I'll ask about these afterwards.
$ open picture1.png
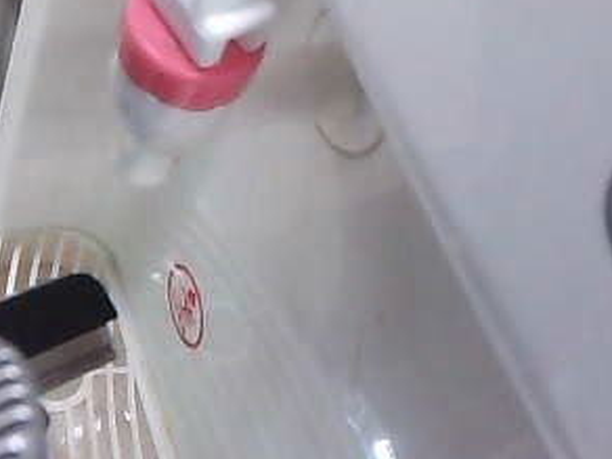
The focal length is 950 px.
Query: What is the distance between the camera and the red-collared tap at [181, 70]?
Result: 13.5 cm
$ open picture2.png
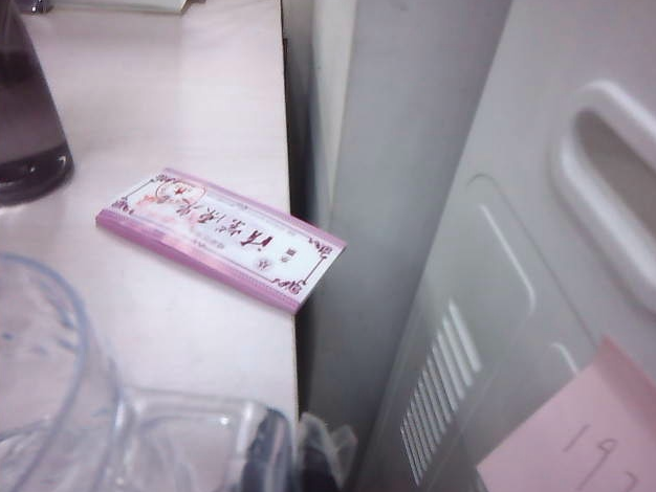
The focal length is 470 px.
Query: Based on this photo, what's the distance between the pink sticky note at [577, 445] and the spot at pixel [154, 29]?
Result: 50.4 cm
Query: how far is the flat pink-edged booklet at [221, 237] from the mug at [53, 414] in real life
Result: 12.0 cm
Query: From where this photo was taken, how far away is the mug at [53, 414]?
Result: 17.1 cm
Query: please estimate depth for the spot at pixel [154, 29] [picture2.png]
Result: 48.5 cm
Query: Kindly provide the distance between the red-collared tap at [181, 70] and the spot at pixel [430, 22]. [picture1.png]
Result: 5.4 cm
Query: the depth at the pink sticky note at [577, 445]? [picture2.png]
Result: 16.0 cm
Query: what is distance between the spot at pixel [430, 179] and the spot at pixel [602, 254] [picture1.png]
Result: 2.0 cm
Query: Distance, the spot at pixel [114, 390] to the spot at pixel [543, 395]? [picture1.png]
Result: 22.0 cm
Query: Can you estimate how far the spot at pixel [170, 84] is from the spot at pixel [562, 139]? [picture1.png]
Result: 7.2 cm
